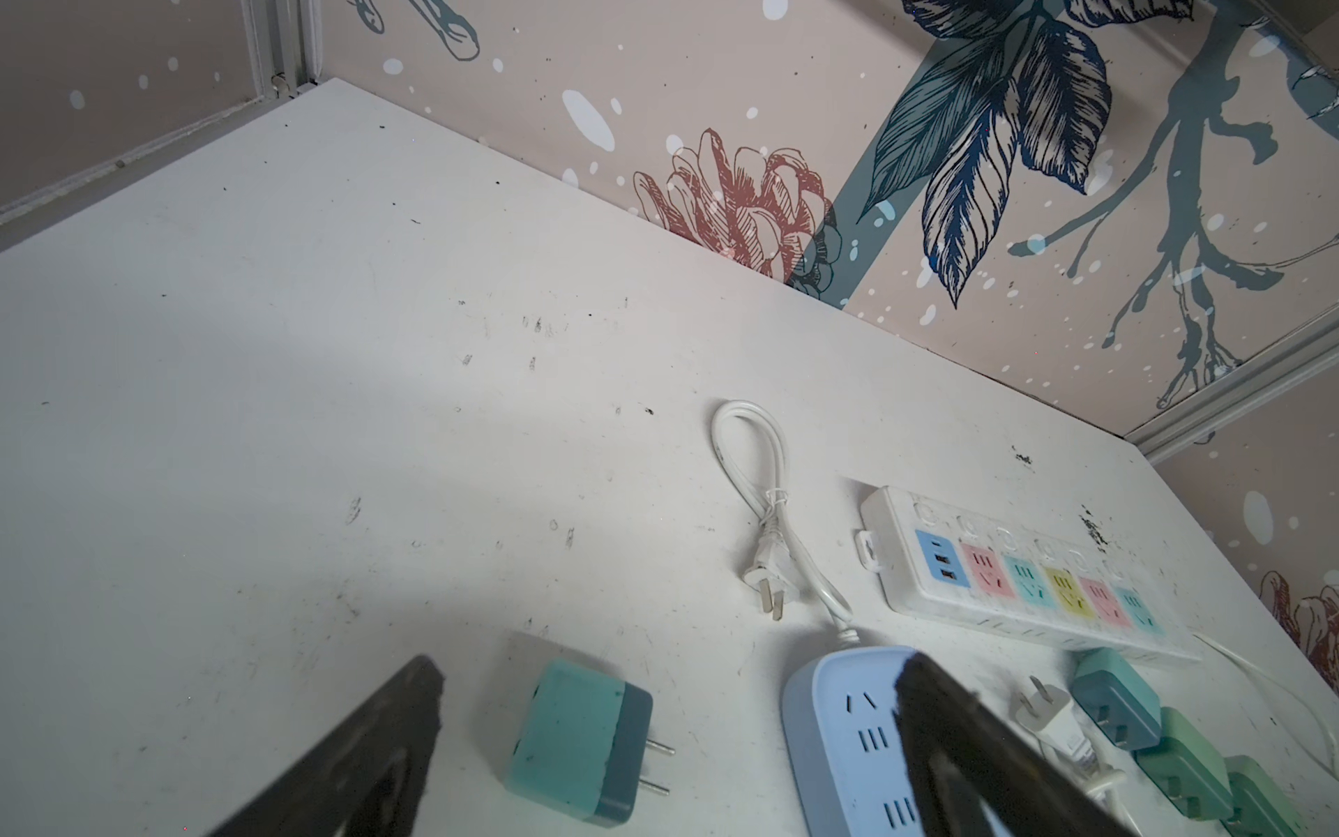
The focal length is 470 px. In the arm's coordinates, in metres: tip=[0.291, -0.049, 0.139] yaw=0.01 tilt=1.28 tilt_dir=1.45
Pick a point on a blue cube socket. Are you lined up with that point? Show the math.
Blue cube socket: at (848, 731)
Where the gripper would land, going straight down: (538, 779)
Error right in the image ≈ 0.135 m
Error up in the image ≈ 0.022 m
Image right, in the arm's axes = (cos(yaw), sin(yaw)) = (cos(0.01), sin(0.01)) = (1.000, 0.010)
Image up, in the arm's axes = (-sin(yaw), cos(yaw)) = (-0.010, 1.000)
Move = error right × image right + error up × image up = 0.135 × (1.000, 0.010) + 0.022 × (-0.010, 1.000) = (0.135, 0.023) m
New position = tip + move = (0.291, -0.049) + (0.135, 0.023) = (0.426, -0.026) m
Length of the move = √(0.135² + 0.023²) = 0.137 m
Lined up (within 0.02 m)? 0.137 ≥ 0.02, so no
